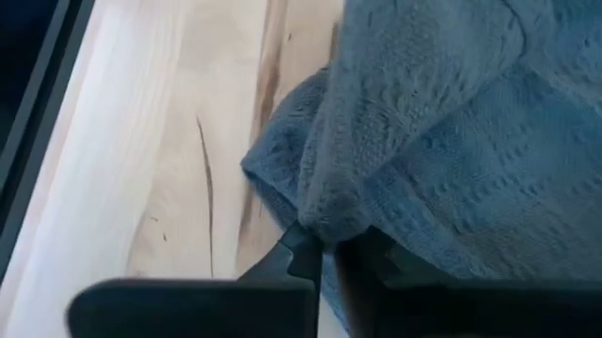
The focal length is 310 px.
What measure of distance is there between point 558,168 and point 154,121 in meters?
0.203

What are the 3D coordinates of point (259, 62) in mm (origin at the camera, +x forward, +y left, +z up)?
(164, 22, 58)

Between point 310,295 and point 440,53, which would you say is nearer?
point 310,295

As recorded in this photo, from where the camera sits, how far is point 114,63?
0.160 meters

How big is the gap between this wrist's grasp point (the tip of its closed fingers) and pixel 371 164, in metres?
0.033

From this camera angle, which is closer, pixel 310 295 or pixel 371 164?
pixel 310 295

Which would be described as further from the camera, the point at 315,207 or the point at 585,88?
the point at 585,88

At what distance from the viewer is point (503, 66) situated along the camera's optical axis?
0.509 feet

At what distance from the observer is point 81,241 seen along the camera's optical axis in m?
0.137

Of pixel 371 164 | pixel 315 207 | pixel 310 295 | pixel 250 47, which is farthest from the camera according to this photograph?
pixel 250 47

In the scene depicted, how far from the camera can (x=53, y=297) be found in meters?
0.130

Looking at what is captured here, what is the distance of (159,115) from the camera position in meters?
0.154

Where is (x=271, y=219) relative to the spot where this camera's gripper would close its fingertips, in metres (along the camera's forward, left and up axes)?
(0.033, 0.024, -0.004)

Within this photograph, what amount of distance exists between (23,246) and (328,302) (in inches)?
5.43

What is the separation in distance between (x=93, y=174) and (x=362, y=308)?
0.138m

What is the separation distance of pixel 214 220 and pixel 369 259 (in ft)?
0.300

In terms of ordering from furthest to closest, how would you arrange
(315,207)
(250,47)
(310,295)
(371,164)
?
(250,47) → (371,164) → (315,207) → (310,295)

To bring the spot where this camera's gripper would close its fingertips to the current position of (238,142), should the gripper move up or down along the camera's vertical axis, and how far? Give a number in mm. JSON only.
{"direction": "up", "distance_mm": 32}

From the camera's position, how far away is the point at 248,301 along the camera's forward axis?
0.034m

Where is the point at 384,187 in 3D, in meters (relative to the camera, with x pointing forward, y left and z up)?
(0.138, -0.038, -0.008)

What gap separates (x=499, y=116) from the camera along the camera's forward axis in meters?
0.155

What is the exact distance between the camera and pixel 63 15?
0.165 metres

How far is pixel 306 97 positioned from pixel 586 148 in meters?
0.142

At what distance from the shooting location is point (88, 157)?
0.481ft

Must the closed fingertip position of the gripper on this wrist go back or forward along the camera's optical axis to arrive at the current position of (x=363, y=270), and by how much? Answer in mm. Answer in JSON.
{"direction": "back", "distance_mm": 37}

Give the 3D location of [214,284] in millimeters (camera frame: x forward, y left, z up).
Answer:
(37, 10, -14)

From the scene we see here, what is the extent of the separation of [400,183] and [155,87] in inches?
5.18
